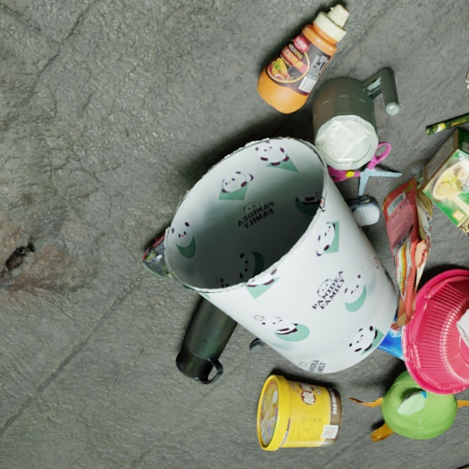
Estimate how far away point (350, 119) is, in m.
0.999
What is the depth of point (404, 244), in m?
1.058
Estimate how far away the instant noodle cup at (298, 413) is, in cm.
133.7
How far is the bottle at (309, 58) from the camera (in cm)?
101.7
